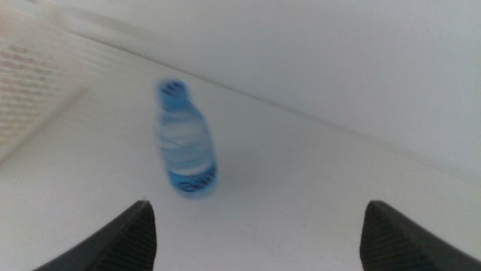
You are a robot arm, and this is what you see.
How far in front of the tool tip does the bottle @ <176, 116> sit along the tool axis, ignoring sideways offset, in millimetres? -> 229 mm
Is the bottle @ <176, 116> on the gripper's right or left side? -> left
